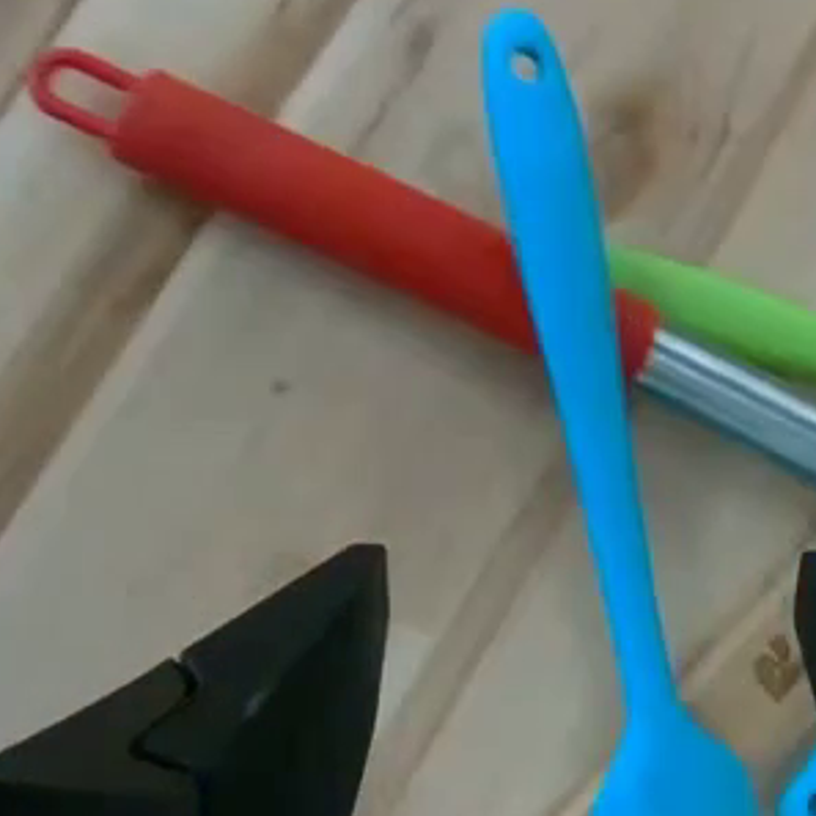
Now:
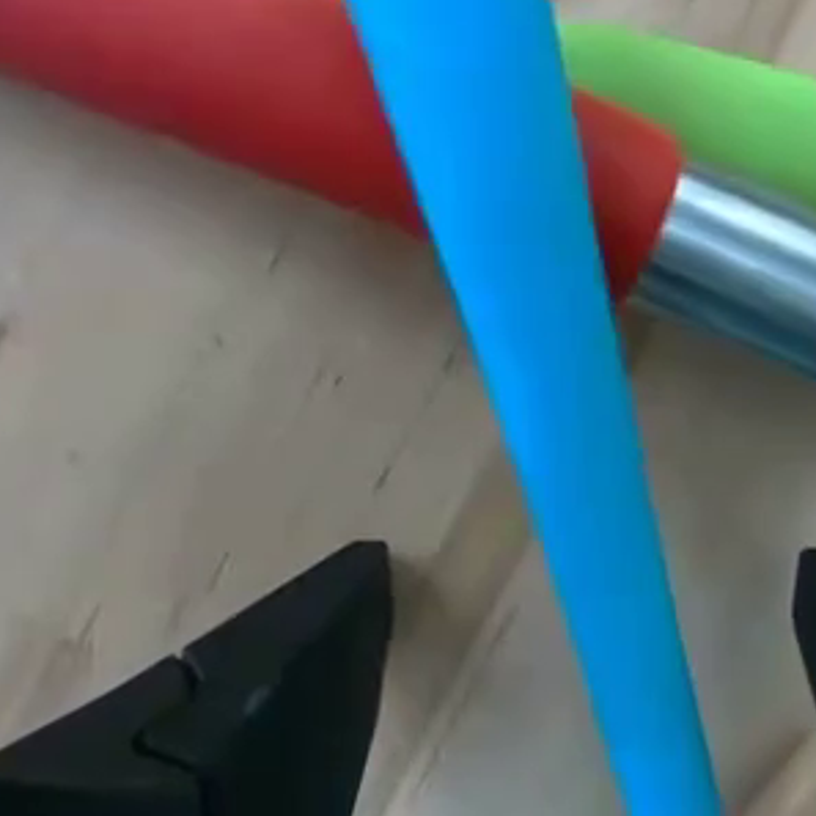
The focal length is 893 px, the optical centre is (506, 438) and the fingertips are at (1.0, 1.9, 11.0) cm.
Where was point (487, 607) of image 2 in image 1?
[536, 556]
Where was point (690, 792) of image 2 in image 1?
[656, 665]
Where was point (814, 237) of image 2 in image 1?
[724, 364]
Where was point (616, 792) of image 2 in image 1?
[614, 664]
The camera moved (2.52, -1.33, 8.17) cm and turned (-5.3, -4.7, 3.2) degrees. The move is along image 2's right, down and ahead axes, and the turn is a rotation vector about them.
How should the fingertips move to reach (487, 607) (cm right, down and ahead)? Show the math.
Same point in image 1: (536, 556)
Lens distortion: small
With the camera's turn undone = (536, 556) rotated by (5.3, 4.7, -3.2) degrees = (613, 469)
Shift in y = 469 − 607 = -138 px
Pixels from centre = 469 − 438 = 31 px
Depth = (focal length × move down − pixels from centre × move ahead) ÷ shift = (893 × (-1.33) − 31 × 8.17) ÷ (-138) = (-1187.69 − 253.27) ÷ (-138) = -1440.96 ÷ (-138) = 10.4 cm
Right of the camera = (x − centre x) × depth ÷ focal length = (487 − 506) × 10.4 ÷ 893 = -0.2 cm
Down from the camera = (y − centre y) × depth ÷ focal length = (607 − 438) × 10.4 ÷ 893 = 2.0 cm
From the fingertips = (right, down, depth) − fingertips = (-0.2, 2.0, 10.4) − (1.0, 1.9, 11.0) = (-1.2, 0.1, -0.6) cm
Between the fingers? yes
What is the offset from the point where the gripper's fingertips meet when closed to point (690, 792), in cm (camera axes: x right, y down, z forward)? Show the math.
Same point in image 1: (656, 665)
Lens distortion: small
With the camera's turn undone = (656, 665) rotated by (5.3, 4.7, -3.2) degrees = (739, 571)
Shift in y = 571 − 792 = -221 px
Pixels from centre = 571 − 438 = 133 px
Depth = (focal length × move down − pixels from centre × move ahead) ÷ shift = (893 × (-1.33) − 133 × 8.17) ÷ (-221) = (-1187.69 − 1086.61) ÷ (-221) = -2274.3 ÷ (-221) = 10.3 cm
Right of the camera = (x − centre x) × depth ÷ focal length = (690 − 506) × 10.3 ÷ 893 = 2.1 cm
Down from the camera = (y − centre y) × depth ÷ focal length = (792 − 438) × 10.3 ÷ 893 = 4.1 cm
From the fingertips = (right, down, depth) − fingertips = (2.1, 4.1, 10.3) − (1.0, 1.9, 11.0) = (1.1, 2.2, -0.7) cm
Between the fingers? no
